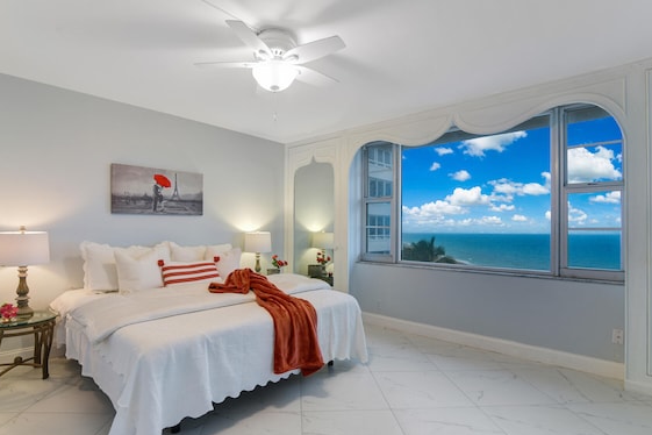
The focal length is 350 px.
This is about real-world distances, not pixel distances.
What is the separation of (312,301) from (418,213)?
215cm

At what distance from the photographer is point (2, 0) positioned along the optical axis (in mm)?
2073

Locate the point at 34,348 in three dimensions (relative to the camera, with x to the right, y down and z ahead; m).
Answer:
(-2.56, 1.15, 2.99)

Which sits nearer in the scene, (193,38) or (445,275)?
(193,38)

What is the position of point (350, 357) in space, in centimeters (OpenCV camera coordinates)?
(21, 124, 309)

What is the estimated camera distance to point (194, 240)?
4203 mm

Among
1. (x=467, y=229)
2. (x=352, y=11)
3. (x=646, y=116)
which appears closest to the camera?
(x=352, y=11)

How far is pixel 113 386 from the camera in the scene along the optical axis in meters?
2.06

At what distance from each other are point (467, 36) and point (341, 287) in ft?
10.4

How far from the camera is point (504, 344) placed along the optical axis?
3.46 metres

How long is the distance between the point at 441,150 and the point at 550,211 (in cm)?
145

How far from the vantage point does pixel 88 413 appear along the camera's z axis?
227 centimetres

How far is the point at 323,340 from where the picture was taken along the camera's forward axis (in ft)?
9.34

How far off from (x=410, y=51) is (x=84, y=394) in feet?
11.5

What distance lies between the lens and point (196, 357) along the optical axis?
6.68 ft

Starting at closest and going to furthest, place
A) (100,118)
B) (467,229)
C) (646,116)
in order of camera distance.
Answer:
1. (646,116)
2. (100,118)
3. (467,229)

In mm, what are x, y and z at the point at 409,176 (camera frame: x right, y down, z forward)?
(1056, -517, 4526)

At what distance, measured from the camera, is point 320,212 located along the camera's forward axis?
5.12 m

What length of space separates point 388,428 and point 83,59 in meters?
3.49

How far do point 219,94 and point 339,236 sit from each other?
2264mm

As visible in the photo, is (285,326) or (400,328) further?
(400,328)

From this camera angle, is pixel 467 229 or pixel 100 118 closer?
pixel 100 118

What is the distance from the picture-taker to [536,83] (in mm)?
3250
